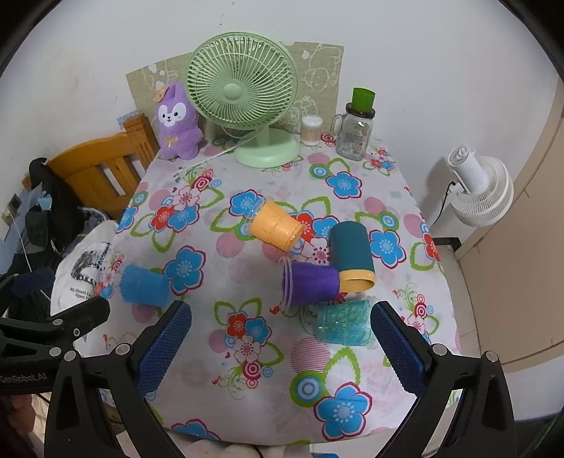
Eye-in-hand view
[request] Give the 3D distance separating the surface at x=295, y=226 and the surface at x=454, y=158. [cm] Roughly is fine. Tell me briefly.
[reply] Looks like 63 centimetres.
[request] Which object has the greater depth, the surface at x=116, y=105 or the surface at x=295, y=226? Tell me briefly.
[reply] The surface at x=116, y=105, I'd say.
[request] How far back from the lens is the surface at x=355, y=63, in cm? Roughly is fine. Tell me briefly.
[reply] Approximately 40 centimetres.
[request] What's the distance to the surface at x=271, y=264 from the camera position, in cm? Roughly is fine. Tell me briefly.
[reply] Approximately 37 centimetres.
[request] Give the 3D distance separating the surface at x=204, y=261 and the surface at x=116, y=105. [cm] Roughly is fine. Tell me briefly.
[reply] ~60 centimetres
